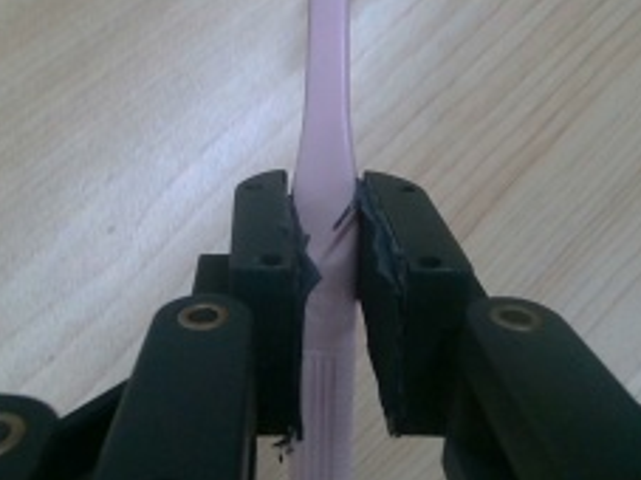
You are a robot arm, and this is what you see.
proximity winner the surface at (312,190) vs the surface at (9,21): the surface at (312,190)
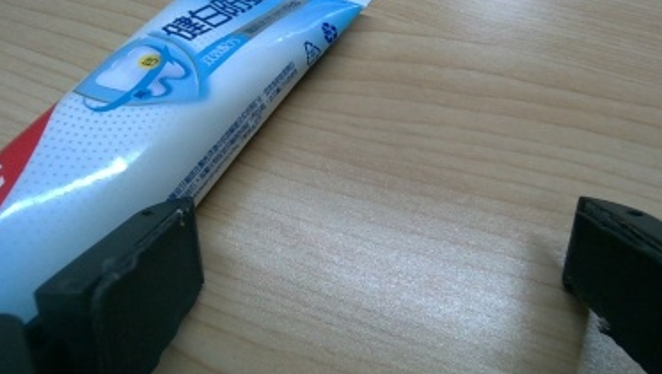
proximity winner the tube seen at (174,93) vs the surface at (407,151): the tube seen at (174,93)
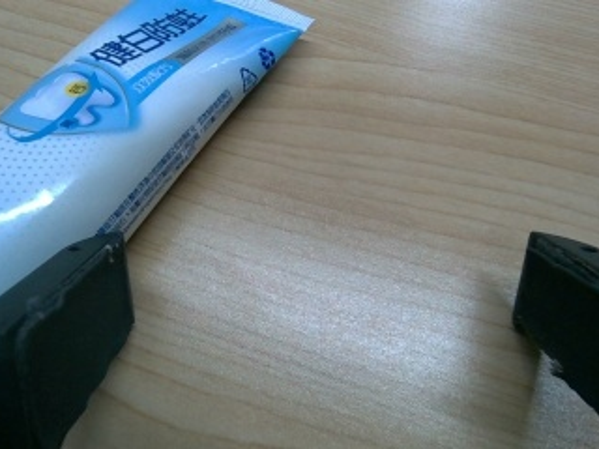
proximity winner the surface at (321,371) vs the surface at (592,341): the surface at (592,341)
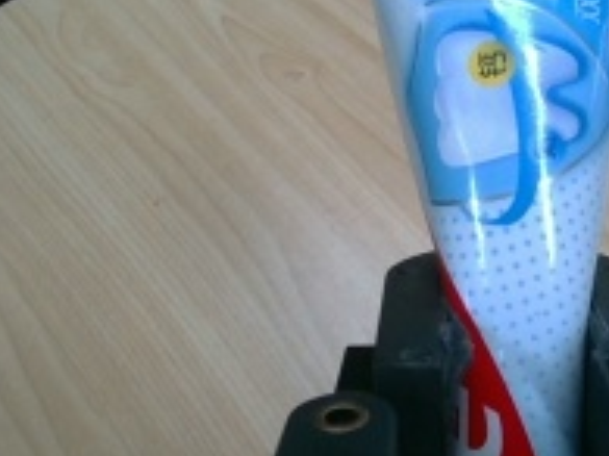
proximity winner the surface at (70,395) vs the surface at (516,95): the surface at (516,95)
